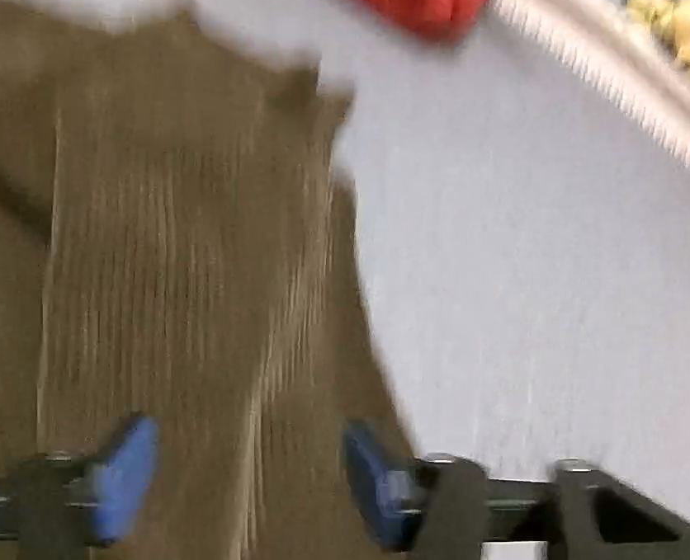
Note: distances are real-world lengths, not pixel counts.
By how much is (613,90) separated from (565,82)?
0.895 ft

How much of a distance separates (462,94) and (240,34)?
1.026 ft

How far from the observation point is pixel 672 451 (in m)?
0.505

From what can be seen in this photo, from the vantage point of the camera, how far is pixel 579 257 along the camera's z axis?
2.091ft

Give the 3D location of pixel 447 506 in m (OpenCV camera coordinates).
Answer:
(0.015, 0.032, 0.083)

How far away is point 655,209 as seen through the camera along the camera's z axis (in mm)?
897

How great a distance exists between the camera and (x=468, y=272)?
0.507 m

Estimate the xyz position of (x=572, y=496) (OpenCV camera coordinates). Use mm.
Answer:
(35, 32, 84)

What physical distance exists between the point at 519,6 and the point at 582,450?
112.4cm

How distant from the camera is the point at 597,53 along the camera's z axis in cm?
124.8

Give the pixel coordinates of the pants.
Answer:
[125, 226]

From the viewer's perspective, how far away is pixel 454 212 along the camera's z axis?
1.830 ft

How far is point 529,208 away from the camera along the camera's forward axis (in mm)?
646

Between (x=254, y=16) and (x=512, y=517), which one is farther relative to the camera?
(x=254, y=16)

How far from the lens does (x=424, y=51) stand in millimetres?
805

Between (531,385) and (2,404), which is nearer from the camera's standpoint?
(2,404)

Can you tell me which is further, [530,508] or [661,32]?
[661,32]
